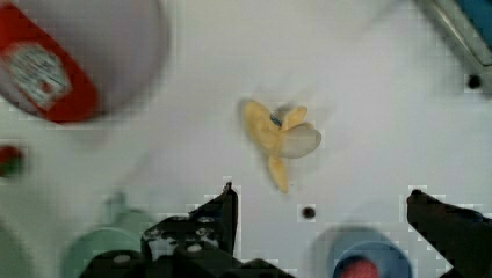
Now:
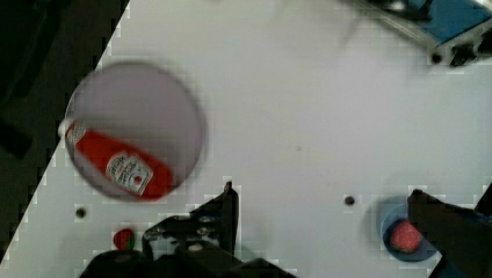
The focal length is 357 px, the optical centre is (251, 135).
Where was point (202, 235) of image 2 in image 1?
on the gripper
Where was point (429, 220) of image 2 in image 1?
on the gripper
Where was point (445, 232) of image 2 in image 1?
on the gripper
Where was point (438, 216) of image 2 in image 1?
on the gripper
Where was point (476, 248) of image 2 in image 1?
on the gripper
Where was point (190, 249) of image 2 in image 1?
on the gripper
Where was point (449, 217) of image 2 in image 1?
on the gripper
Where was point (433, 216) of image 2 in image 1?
on the gripper
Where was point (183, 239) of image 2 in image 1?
on the gripper
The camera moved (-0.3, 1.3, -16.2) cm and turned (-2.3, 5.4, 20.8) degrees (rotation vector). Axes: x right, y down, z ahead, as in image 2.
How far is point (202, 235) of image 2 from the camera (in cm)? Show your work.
Same point in image 1: it moves with the camera, so can't triangulate
Depth ≈ 10.9 cm
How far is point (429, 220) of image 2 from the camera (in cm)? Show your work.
Same point in image 1: it moves with the camera, so can't triangulate
Depth ≈ 15.2 cm
